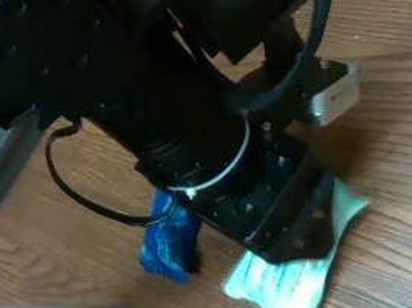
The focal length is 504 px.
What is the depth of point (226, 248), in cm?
44.9
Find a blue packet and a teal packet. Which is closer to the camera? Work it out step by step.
Blue packet: at (168, 240), depth ~ 43.8 cm
Teal packet: at (291, 279), depth ~ 39.0 cm
Depths: 39.0 < 43.8
Closer to the camera: teal packet
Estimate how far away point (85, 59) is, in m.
0.173
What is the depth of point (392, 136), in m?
0.394
